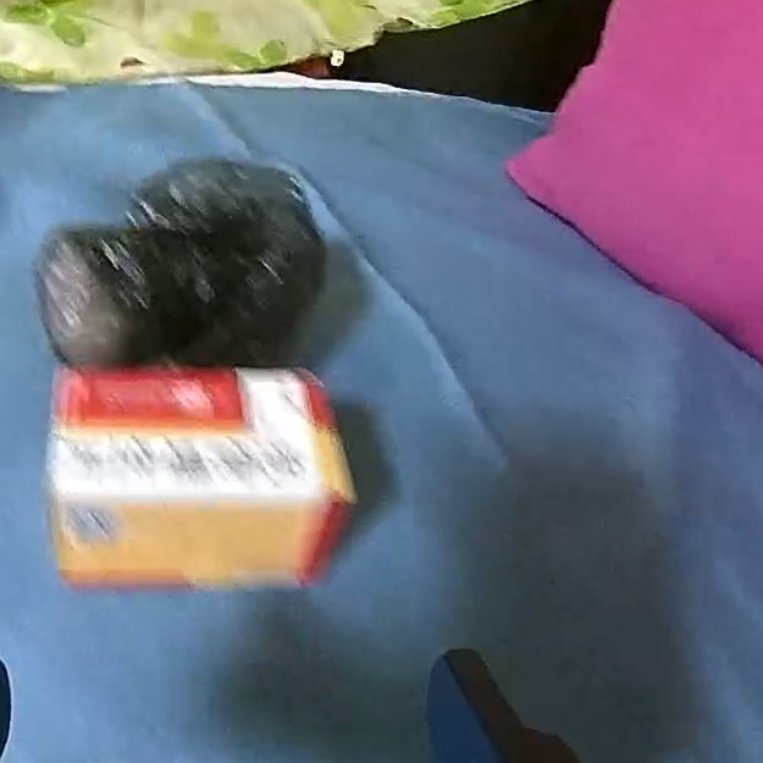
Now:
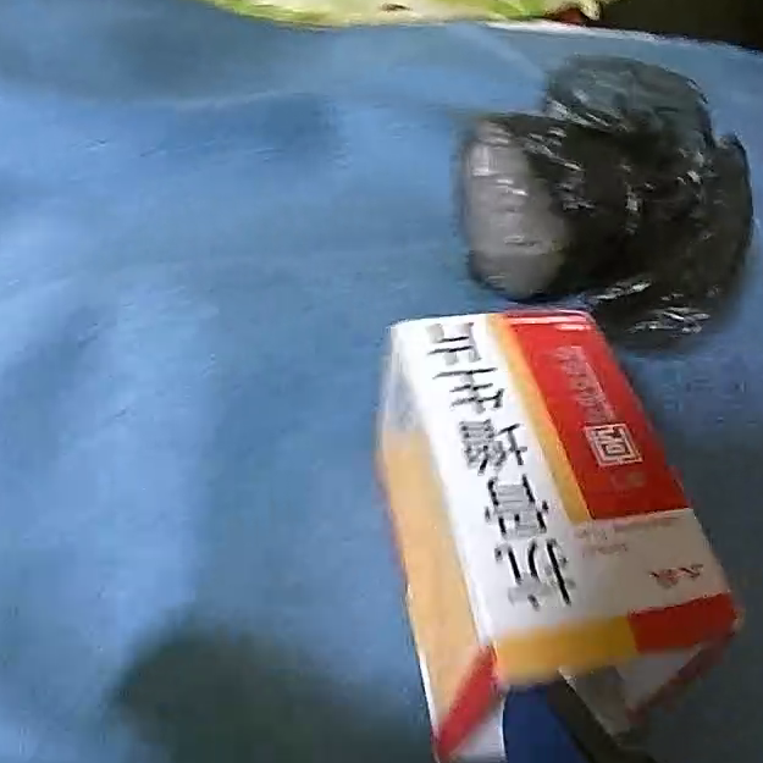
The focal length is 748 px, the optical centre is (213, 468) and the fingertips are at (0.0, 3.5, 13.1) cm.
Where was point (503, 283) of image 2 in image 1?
[76, 361]
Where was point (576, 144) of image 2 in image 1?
[146, 247]
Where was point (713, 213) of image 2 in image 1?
[286, 295]
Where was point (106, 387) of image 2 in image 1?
out of view
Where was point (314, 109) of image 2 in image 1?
out of view
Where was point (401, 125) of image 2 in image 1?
[61, 205]
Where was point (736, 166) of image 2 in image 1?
[326, 247]
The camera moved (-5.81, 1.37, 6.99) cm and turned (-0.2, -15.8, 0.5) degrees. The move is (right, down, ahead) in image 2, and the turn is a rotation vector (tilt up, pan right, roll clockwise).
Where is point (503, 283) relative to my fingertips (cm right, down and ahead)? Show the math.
In image 1: (76, 361)
Lens distortion: too large to triangulate
Estimated depth ≈ 19.8 cm
Right of the camera ≈ 8.3 cm
Down from the camera ≈ -5.3 cm
Offset = (right, down, depth) - fingertips = (8.3, -5.3, 19.8) - (0.0, 3.5, 13.1) = (8.3, -8.8, 6.7) cm
Would the fingertips close on that exact spot? no
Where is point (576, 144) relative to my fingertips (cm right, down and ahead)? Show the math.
In image 1: (146, 247)
Lens distortion: too large to triangulate
Estimated depth ≈ 18.5 cm
Right of the camera ≈ 10.6 cm
Down from the camera ≈ -9.5 cm
Offset = (right, down, depth) - fingertips = (10.6, -9.5, 18.5) - (0.0, 3.5, 13.1) = (10.6, -13.0, 5.4) cm
Would the fingertips close on that exact spot? no
